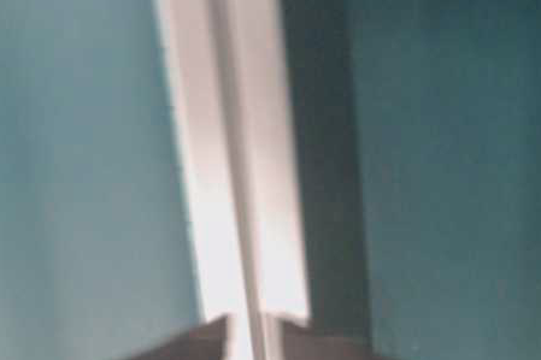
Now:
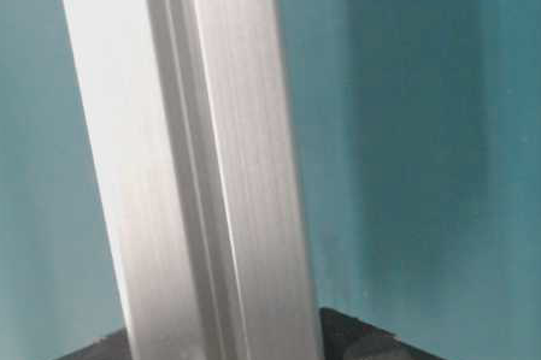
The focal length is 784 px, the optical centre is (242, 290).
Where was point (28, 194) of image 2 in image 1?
[40, 214]
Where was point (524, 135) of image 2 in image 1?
out of view
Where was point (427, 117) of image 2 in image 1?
[503, 163]
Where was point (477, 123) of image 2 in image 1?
out of view
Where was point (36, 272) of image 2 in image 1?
[43, 302]
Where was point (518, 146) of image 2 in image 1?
out of view
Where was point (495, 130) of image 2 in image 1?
out of view
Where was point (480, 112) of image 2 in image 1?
out of view
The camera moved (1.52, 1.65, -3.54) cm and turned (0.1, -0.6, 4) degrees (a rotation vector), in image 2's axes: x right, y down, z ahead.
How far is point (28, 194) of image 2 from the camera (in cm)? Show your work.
In image 1: (40, 214)
Lens distortion: small
Corrected for the turn = (40, 214) rotated by (-0.1, 0.6, -4) degrees = (44, 230)
Parallax in y = 230 - 194 = 36 px
Pixels from centre = 230 - 290 = -60 px
Depth = (focal length × move down - pixels from centre × move ahead) / parallax = (784 × 1.65 - (-60) × (-3.54)) / 36 = (1293.6 - 212.4) / 36 = 1081.2 / 36 = 30.0 cm
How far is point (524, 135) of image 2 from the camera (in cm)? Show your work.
In image 1: out of view, so can't triangulate
Estimated depth ≈ 27.5 cm
